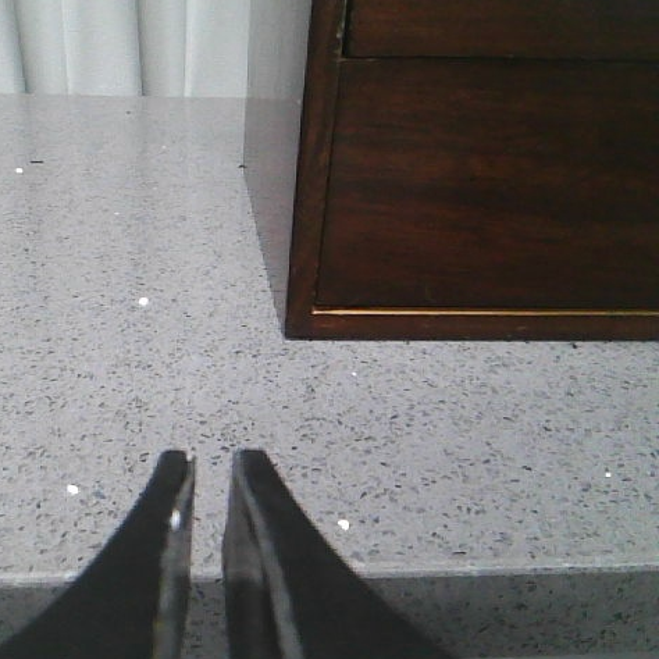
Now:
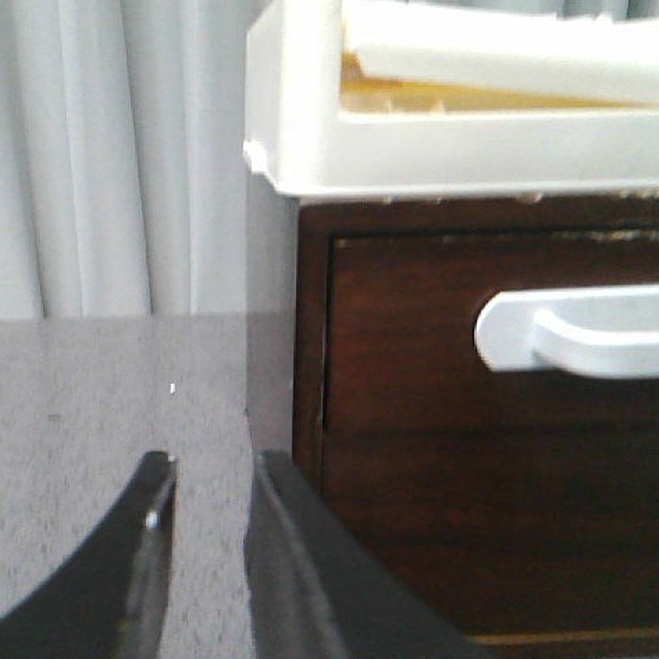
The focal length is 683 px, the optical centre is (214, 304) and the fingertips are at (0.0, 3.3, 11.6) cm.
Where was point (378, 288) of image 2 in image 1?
out of view
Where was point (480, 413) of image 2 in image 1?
[527, 37]
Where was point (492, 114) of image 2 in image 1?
out of view
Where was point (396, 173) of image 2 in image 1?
out of view
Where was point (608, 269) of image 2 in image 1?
out of view
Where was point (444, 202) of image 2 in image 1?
out of view
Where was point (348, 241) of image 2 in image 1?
out of view
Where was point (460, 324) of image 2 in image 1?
out of view
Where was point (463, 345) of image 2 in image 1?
out of view
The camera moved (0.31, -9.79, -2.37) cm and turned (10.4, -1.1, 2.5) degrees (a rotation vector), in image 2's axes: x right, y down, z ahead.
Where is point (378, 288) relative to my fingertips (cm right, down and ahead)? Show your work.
In image 1: out of view, so can't triangulate
Estimated depth ≈ 26.1 cm
Right of the camera = (x - centre x) × depth / focal length = (378 - 214) × 26.1 / 683 = 6.3 cm
Down from the camera = (y - centre y) × depth / focal length = (288 - 304) × 26.1 / 683 = -0.6 cm
Offset = (right, down, depth) - fingertips = (6.3, -0.6, 26.1) - (0.0, 3.3, 11.6) = (6.3, -3.9, 14.5) cm
Would closing now pinch that exact spot? no
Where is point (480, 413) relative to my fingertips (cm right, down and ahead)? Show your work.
In image 1: (527, 37)
Lens distortion: small
With the camera's turn undone = (527, 37) rotated by (-10.4, 1.1, -2.5) degrees = (517, 157)
Parallax in y = 157 - 413 = -256 px
Pixels from centre = 157 - 304 = -147 px
Depth = (focal length × move down - pixels from centre × move ahead) / parallax = (683 × (-9.79) - (-147) × (-2.37)) / (-256) = (-6686.57 - 348.39) / (-256) = -7034.96 / (-256) = 27.5 cm
Right of the camera = (x - centre x) × depth / focal length = (480 - 214) × 27.5 / 683 = 10.7 cm
Down from the camera = (y - centre y) × depth / focal length = (413 - 304) × 27.5 / 683 = 4.4 cm
Offset = (right, down, depth) - fingertips = (10.7, 4.4, 27.5) - (0.0, 3.3, 11.6) = (10.7, 1.1, 15.9) cm
Would closing now pinch that exact spot? no
